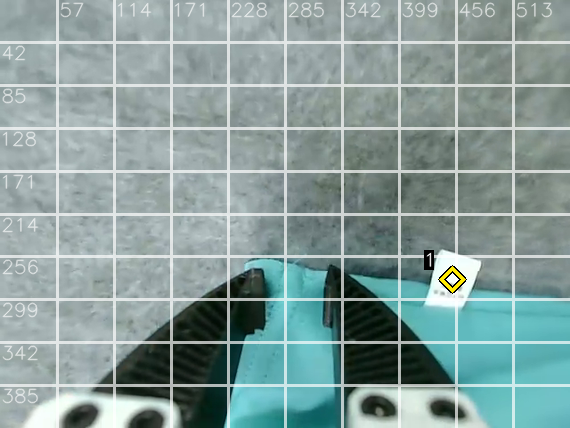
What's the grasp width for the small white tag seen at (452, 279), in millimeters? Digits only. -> 14
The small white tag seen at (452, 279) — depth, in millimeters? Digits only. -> 134
